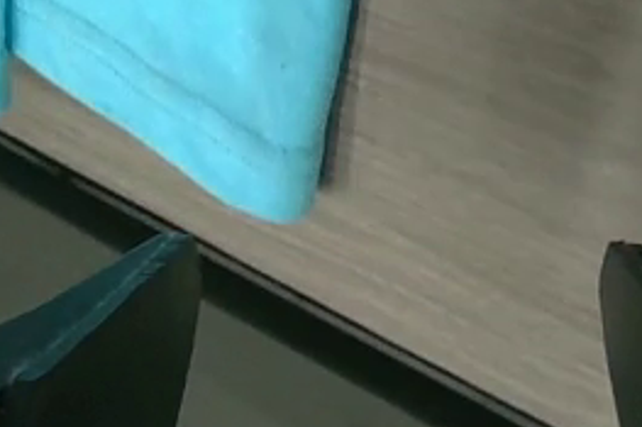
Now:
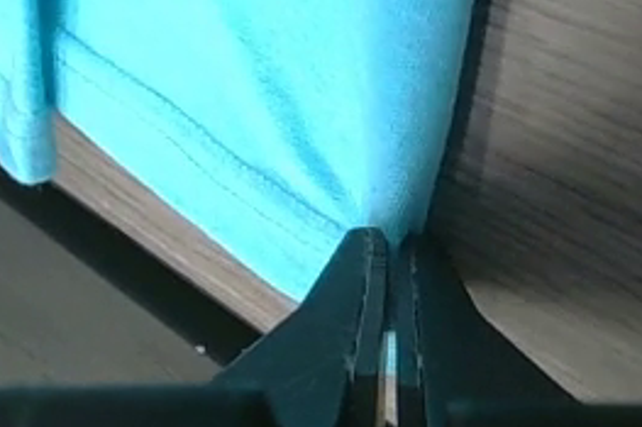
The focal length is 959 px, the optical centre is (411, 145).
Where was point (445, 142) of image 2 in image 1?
[347, 57]
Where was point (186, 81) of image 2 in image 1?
[134, 27]
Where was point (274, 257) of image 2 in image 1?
[213, 164]
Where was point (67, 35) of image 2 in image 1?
out of view
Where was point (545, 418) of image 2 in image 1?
on the gripper
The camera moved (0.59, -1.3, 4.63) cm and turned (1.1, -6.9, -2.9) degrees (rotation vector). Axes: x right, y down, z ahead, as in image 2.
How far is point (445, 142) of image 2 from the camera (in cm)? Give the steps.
Match in image 1: (347, 57)
Lens distortion: small
Corrected for the turn = (347, 57) rotated by (-1.1, 6.9, 2.9) degrees = (467, 75)
Disparity in y = 75 − 142 = -67 px
Pixels from centre = 75 − 145 = -70 px
Depth = (focal length × move down − pixels from centre × move ahead) / disparity = (959 × (-1.3) − (-70) × 4.63) / (-67) = (-1246.7 − (-324.1)) / (-67) = -922.6 / (-67) = 13.8 cm
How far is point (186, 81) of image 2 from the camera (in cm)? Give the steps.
Match in image 1: (134, 27)
Lens distortion: small
Corrected for the turn = (134, 27) rotated by (-1.1, 6.9, 2.9) degrees = (262, 38)
Disparity in x = 262 − 186 = 76 px
Pixels from centre = 262 − 411 = -149 px
Depth = (focal length × move right − pixels from centre × move ahead) / disparity = (959 × 0.59 − (-149) × 4.63) / 76 = (565.81 − (-689.87)) / 76 = 1255.68 / 76 = 16.5 cm
